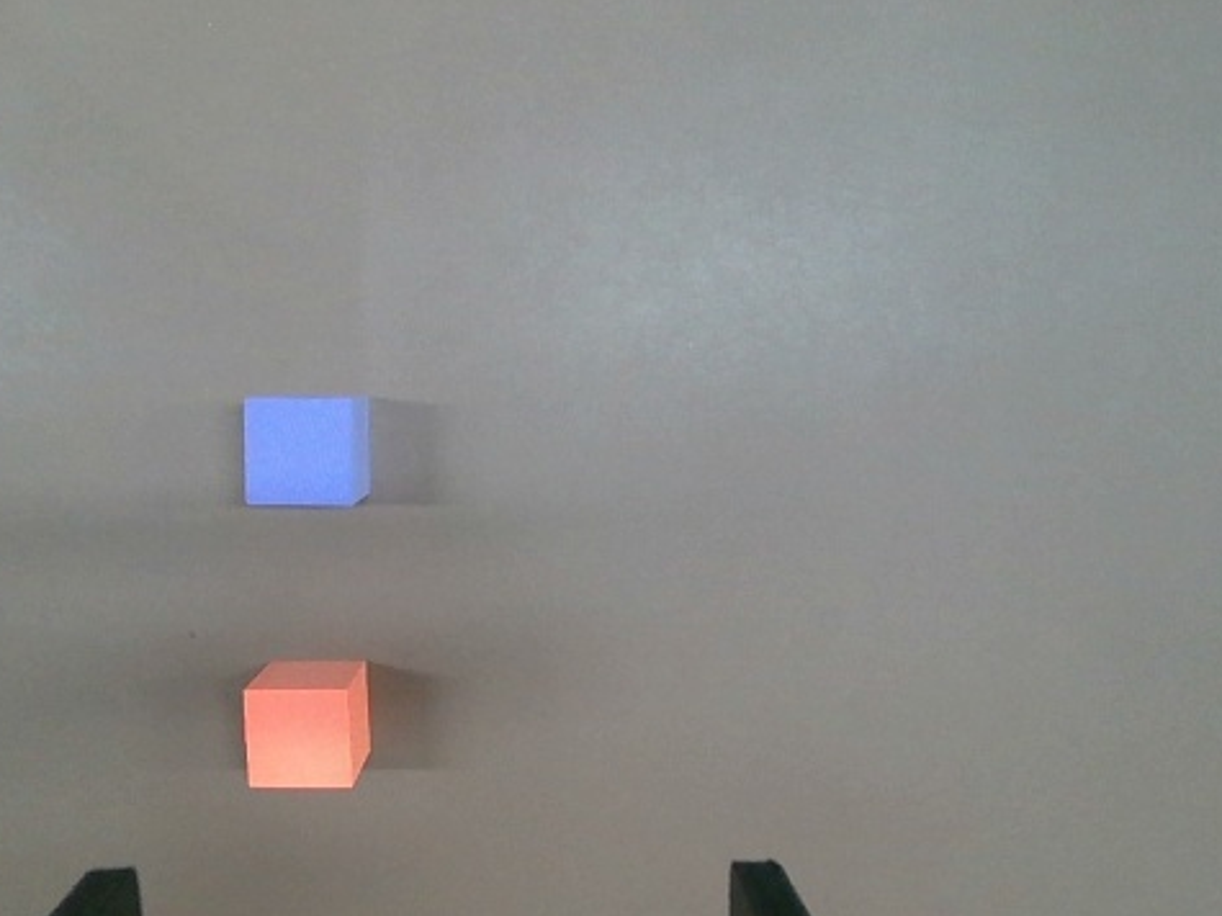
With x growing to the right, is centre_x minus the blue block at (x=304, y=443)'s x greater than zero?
Yes.
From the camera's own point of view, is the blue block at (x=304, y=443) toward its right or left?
Left.
